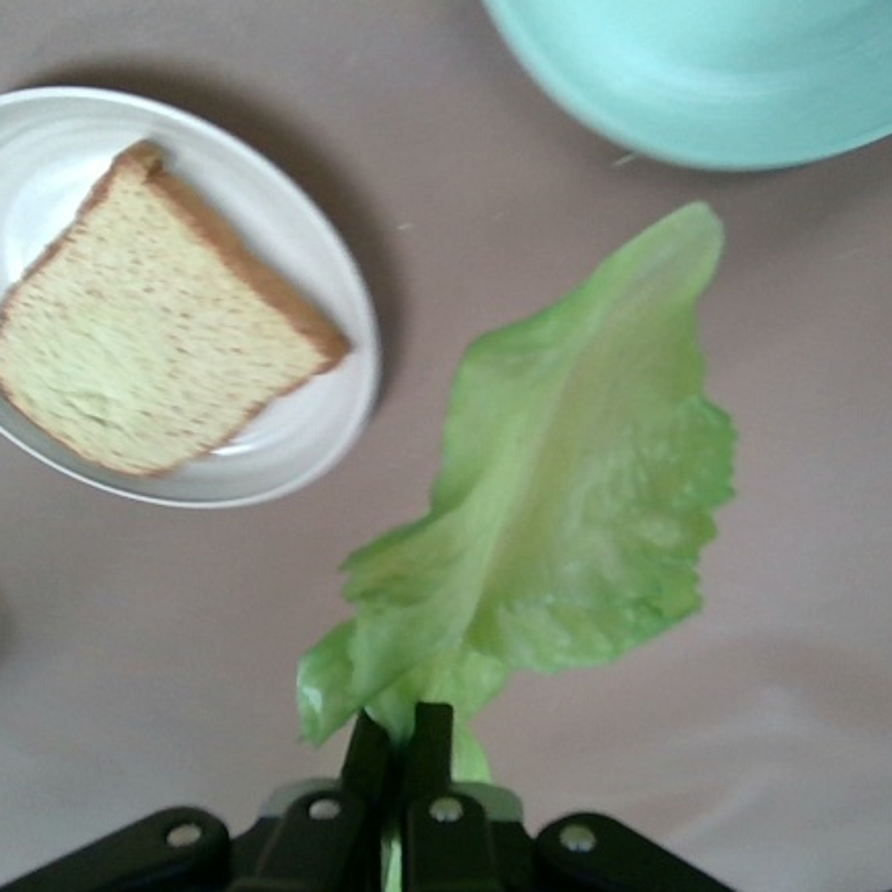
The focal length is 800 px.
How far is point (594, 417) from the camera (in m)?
0.14
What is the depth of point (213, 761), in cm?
62.5
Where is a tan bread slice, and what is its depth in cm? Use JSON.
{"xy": [143, 338], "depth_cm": 34.5}
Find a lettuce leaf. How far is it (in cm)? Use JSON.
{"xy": [551, 555], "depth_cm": 13.9}
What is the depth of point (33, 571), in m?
0.49
